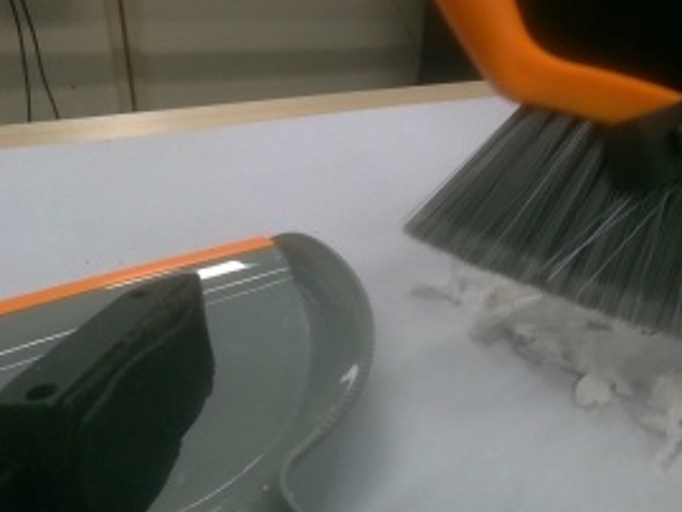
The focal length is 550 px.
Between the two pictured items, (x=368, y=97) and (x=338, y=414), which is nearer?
(x=338, y=414)

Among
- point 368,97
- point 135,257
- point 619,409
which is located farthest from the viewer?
point 368,97

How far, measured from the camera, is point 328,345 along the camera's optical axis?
9.00 inches

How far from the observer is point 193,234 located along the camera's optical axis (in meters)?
0.29

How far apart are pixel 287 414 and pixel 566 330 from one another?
0.441ft

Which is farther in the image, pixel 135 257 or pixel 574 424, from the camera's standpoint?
pixel 135 257

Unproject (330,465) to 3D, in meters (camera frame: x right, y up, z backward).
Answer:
(-0.003, -0.069, -0.182)

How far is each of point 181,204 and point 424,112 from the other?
256mm

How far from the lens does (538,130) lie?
0.596 feet

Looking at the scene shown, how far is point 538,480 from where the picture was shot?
180 millimetres

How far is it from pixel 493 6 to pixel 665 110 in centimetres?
6.4

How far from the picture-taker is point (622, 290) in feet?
0.58

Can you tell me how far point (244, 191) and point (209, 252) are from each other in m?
0.07

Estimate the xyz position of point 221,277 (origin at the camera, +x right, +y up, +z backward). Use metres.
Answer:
(-0.054, -0.010, -0.261)

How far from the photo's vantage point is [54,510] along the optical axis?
64mm

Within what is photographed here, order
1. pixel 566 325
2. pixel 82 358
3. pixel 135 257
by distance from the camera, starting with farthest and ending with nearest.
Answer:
pixel 135 257 → pixel 566 325 → pixel 82 358

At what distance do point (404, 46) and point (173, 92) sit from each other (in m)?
0.76

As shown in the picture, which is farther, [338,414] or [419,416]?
[419,416]

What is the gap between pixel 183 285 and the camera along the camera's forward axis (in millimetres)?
92

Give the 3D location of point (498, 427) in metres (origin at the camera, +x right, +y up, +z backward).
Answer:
(0.058, -0.063, -0.198)

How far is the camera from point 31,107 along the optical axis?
130.9 cm

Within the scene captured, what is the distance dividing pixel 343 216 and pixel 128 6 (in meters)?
1.25

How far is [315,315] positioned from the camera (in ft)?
0.80
